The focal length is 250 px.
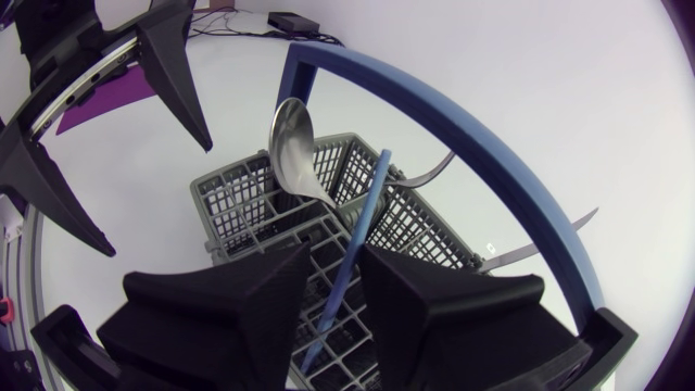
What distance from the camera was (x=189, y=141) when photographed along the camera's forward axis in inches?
12.86

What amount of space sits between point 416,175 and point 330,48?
12.99 inches

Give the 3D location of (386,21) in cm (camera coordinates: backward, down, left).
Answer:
(-63.8, -50.2, -15.0)

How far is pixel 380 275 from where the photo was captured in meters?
0.077

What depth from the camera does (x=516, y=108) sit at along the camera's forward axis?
0.448 metres

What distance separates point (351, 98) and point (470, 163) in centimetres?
50.1

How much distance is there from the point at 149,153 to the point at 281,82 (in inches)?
11.65

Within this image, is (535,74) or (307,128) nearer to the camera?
(307,128)

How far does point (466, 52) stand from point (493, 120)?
182mm

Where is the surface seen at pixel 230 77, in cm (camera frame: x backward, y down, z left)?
(-48.5, -23.8, 24.1)

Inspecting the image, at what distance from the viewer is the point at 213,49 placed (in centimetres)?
58.9

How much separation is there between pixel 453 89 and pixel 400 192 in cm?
51.4

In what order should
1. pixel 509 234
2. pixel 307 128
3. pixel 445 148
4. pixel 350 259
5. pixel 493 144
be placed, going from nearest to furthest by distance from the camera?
pixel 493 144 < pixel 350 259 < pixel 307 128 < pixel 509 234 < pixel 445 148

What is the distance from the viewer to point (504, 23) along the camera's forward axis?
38.2cm

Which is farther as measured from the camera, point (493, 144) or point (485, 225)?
point (485, 225)

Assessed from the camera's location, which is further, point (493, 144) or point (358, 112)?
point (358, 112)

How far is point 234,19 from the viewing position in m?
0.886

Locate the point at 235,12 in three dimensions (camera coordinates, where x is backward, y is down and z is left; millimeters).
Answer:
(-1008, -915, 549)

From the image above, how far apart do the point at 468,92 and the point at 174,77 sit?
63.0cm

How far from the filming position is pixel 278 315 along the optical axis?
2.45 inches

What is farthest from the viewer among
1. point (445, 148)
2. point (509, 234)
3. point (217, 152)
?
point (445, 148)

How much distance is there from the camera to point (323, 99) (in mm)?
494

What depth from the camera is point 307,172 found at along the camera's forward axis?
135 millimetres
